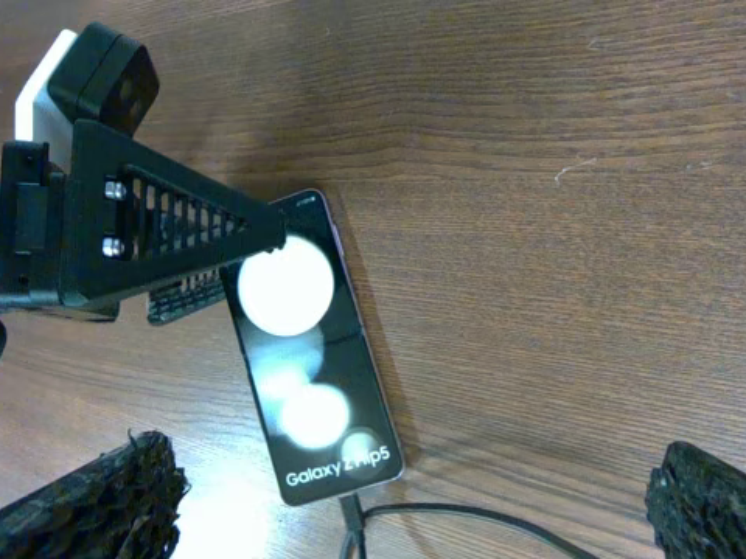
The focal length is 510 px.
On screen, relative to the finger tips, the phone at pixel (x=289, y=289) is higher.
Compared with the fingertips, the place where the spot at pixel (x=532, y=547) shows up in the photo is lower.
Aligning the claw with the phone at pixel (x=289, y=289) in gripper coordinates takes 0.075 m to the left and 0.053 m down.
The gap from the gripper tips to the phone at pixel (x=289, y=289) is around 0.206 m.
